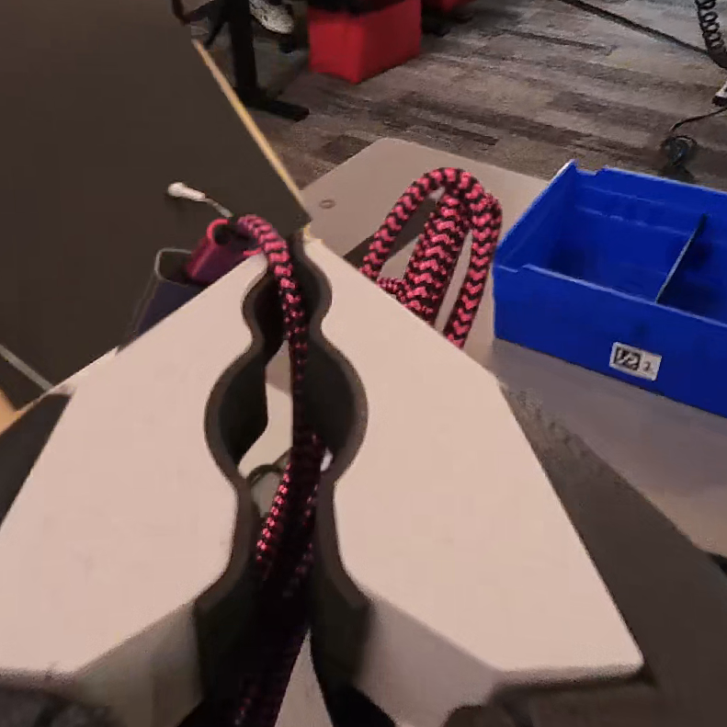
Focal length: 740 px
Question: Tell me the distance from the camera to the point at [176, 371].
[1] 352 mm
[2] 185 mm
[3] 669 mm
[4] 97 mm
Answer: [4]

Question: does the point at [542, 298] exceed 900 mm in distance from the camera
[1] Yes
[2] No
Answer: [2]

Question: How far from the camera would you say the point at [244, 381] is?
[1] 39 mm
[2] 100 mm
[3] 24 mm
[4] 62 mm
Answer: [2]

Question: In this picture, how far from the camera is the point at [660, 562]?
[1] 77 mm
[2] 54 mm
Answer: [1]

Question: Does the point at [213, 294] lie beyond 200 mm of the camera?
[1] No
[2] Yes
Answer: [1]

